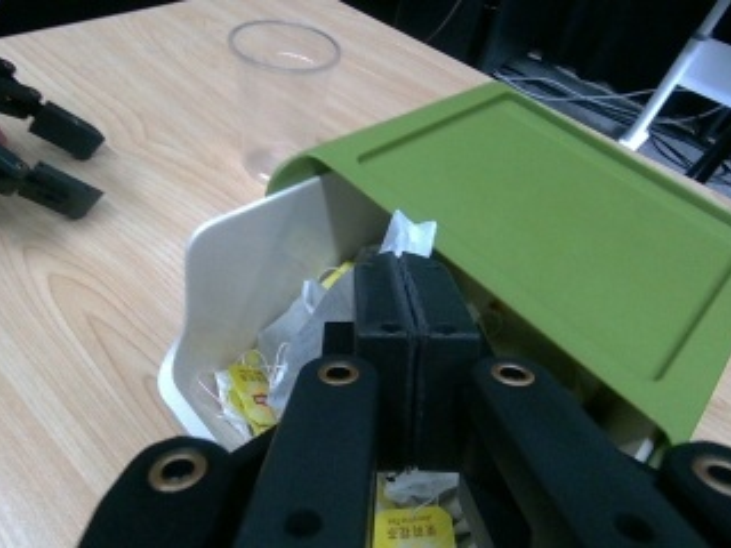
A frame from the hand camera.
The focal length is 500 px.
- Range to pixel x=193, y=364?
A: 31.0cm
B: 19.4cm
C: 49.6cm
- B
- What's the distance to pixel x=508, y=106 from the camera position?
A: 184.6cm
B: 93.2cm
C: 47.1cm
D: 23.8cm
- D
- Give me the depth of pixel x=489, y=133.
A: 11.9cm
B: 39.4cm
C: 71.7cm
D: 21.7cm
- D
- Estimate, in the real 3D scene, the distance from pixel x=663, y=192 to pixel x=183, y=65.
A: 41.3cm
B: 61.4cm
- A
- How far off is pixel x=467, y=444 from whoever took this picture?
A: 4.5cm
B: 7.8cm
- B
- Depth check: is pixel x=663, y=192 in front of pixel x=183, y=65 from the camera's point of view?
A: No
B: Yes
- B
- Is pixel x=209, y=341 less than 40cm from the camera?
A: Yes
B: No
- A
